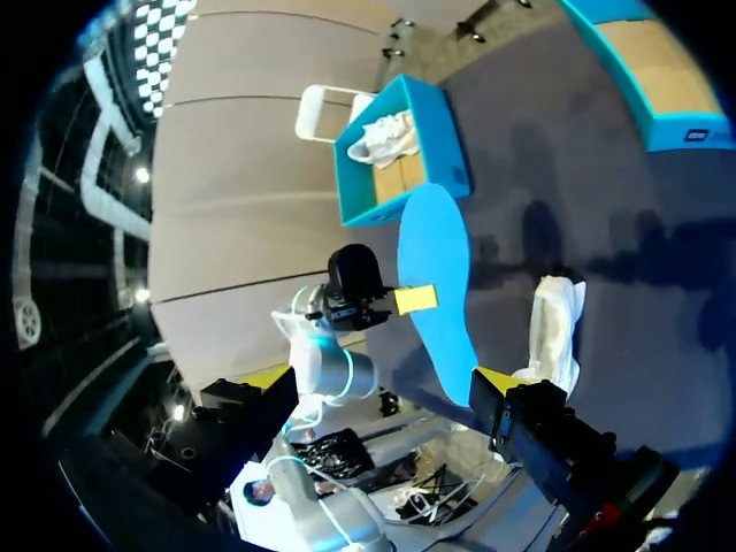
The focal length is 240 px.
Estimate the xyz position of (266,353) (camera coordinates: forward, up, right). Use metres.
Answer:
(1.661, -0.548, -0.914)

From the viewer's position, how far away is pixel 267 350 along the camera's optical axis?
1.66 meters

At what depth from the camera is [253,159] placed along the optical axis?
141.6 cm

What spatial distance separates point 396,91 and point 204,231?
1513 mm

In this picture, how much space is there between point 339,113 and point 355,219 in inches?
63.06

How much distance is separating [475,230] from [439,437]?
210.5 centimetres

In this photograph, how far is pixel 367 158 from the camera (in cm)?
64.2

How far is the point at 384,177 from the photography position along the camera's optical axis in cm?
72.8

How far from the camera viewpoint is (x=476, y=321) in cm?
54.7

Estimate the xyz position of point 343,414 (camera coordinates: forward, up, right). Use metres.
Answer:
(2.055, -1.263, -0.393)

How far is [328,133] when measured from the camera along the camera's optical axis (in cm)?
162.4

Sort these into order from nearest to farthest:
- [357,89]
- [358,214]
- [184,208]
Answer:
[358,214]
[184,208]
[357,89]

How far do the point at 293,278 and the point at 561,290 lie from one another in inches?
61.77

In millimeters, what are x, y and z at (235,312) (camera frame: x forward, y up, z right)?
(1394, -197, -998)

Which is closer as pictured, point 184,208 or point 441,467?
point 184,208

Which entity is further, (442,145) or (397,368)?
(397,368)

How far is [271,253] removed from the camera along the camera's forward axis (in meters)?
1.53

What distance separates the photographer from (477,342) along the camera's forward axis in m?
0.55

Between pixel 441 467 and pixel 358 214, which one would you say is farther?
pixel 441 467

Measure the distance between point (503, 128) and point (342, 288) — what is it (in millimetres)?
453

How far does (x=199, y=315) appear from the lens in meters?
1.24

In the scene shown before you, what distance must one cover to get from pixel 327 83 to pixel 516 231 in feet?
6.38

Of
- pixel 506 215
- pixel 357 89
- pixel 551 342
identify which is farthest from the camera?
pixel 357 89
